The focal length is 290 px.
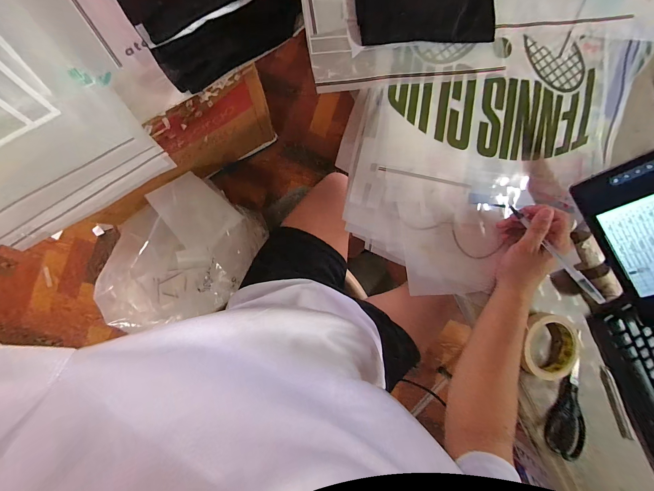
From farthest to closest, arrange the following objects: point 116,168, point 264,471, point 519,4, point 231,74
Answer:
point 231,74
point 116,168
point 519,4
point 264,471

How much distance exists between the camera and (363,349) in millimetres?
488

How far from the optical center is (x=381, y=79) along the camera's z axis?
0.398 metres

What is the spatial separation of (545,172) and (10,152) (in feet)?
2.359

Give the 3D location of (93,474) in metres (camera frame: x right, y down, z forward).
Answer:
(-0.116, 0.114, 0.143)

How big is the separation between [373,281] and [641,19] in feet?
3.141

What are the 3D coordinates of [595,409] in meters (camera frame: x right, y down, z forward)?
(0.426, 0.260, 0.457)

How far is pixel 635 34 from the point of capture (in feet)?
1.490

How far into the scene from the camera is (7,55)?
0.285 m

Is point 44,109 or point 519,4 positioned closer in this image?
point 44,109

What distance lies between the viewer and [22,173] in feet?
1.249

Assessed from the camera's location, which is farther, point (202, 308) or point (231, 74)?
point (202, 308)

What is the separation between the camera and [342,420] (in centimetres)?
29.7

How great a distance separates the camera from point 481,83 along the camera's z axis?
0.418 metres

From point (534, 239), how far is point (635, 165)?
163 millimetres

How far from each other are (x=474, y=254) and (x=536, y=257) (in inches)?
2.97

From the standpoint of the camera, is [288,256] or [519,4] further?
[288,256]

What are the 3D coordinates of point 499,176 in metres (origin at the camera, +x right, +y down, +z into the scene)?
(0.249, -0.100, 0.415)

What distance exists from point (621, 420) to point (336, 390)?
49.1 cm

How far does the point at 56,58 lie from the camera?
0.319 meters

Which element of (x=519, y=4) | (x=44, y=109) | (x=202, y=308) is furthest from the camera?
(x=202, y=308)

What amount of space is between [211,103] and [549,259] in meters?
0.682

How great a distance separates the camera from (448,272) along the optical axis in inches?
17.34
